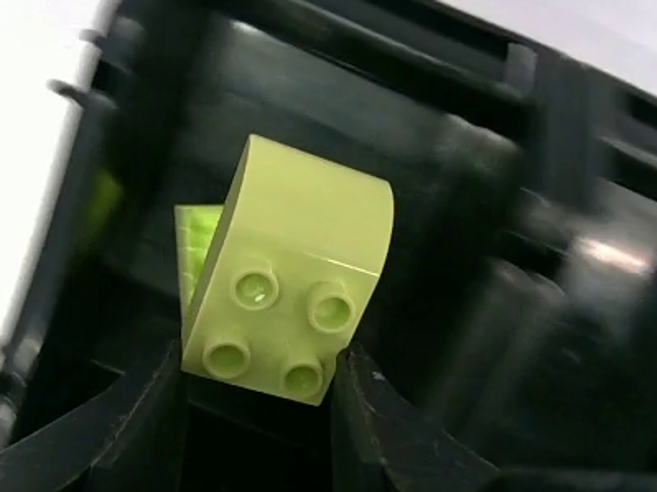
Input: Would you say pixel x=517, y=282 or pixel x=221, y=287 is farther from the camera?
Output: pixel x=517, y=282
Input: Ranking pixel x=97, y=145 and pixel x=366, y=155 by distance from the camera, which comes out farther?
Output: pixel x=366, y=155
Input: Depth estimate for pixel x=160, y=392, please.
Output: 109 mm
Input: So is pixel x=262, y=262 further from the camera than 80 mm, would you say? Reply YES or NO.
Output: YES
